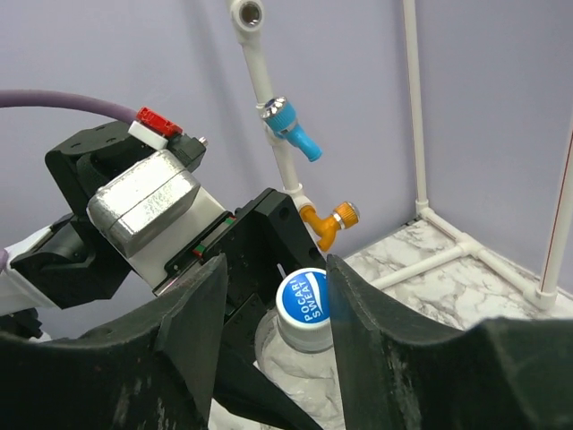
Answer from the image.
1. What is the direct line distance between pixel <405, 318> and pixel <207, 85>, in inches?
24.9
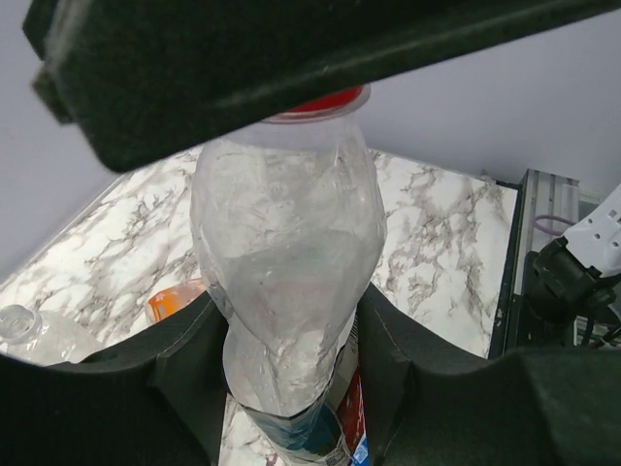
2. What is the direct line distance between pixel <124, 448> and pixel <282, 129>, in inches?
2.7
